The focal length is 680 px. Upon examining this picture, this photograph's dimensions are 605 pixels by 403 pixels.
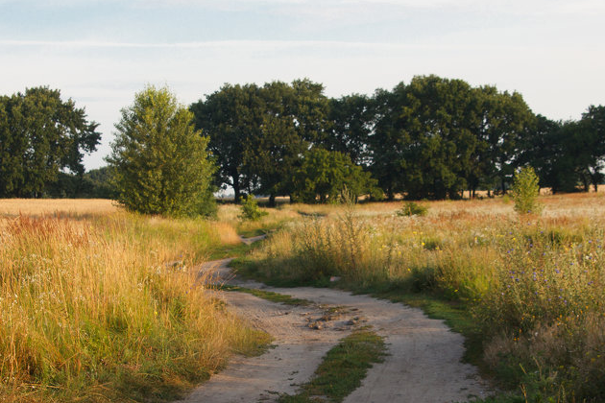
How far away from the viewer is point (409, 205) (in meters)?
40.6

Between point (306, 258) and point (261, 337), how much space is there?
8.69 m

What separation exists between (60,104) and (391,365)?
244ft

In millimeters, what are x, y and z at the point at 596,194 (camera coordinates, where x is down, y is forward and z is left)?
(-589, 57347, -25026)

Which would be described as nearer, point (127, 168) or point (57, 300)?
point (57, 300)

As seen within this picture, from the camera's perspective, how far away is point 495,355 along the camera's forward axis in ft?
27.5

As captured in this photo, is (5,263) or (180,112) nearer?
(5,263)

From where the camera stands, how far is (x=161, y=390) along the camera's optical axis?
24.7 ft

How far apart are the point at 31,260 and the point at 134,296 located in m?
1.52

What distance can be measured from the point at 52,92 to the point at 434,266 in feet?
230

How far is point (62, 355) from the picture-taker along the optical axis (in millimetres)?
7343

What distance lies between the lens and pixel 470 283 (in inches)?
537

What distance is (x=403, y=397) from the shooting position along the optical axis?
7.51 m

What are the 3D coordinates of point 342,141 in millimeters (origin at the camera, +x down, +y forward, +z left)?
(-6619, 76144, -4475)

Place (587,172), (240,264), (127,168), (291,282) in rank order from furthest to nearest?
1. (587,172)
2. (127,168)
3. (240,264)
4. (291,282)

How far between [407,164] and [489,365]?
58706 millimetres

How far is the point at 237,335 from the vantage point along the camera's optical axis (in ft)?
33.7

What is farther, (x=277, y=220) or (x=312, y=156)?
(x=312, y=156)

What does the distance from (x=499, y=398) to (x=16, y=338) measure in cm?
488

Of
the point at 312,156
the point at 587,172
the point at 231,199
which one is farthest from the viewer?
the point at 231,199

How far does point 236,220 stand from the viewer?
43.2 metres

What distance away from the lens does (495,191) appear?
2695 inches

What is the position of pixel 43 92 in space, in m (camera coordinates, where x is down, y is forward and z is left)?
(-11.96, 76.81, 28.54)
